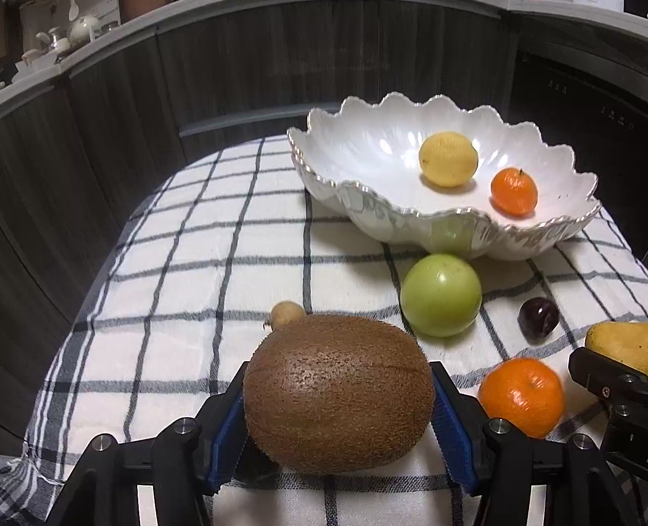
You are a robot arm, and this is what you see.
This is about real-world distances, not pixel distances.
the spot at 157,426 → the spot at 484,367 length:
0.19 m.
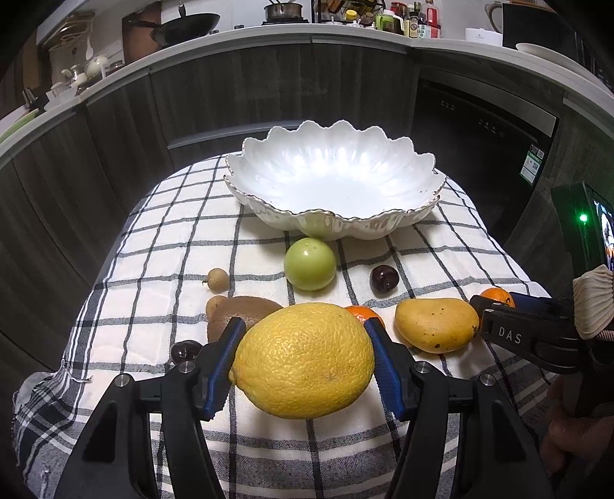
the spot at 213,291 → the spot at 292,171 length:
0.24 m.
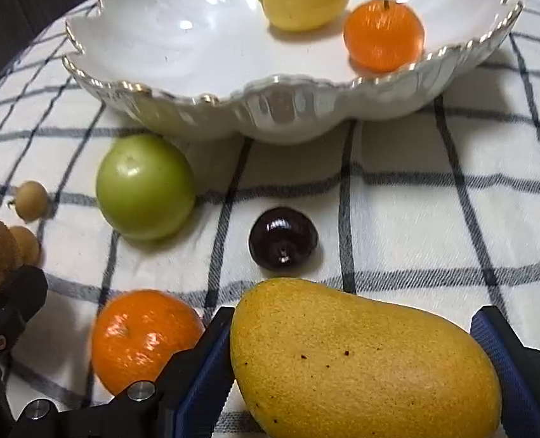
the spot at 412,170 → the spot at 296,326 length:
0.12 m.
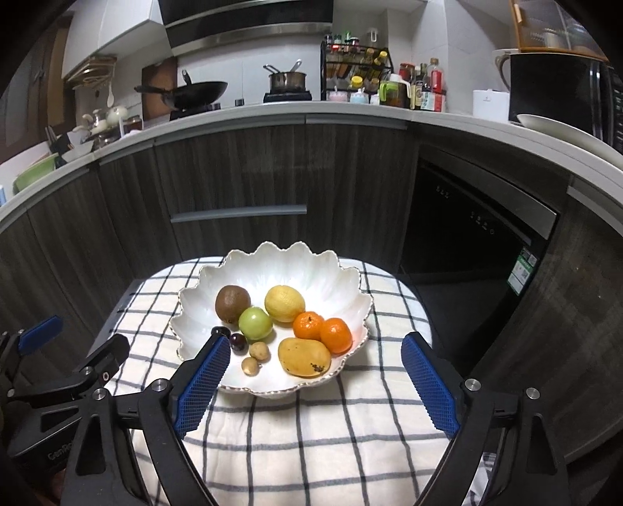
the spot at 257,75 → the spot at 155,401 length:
1.44 m.
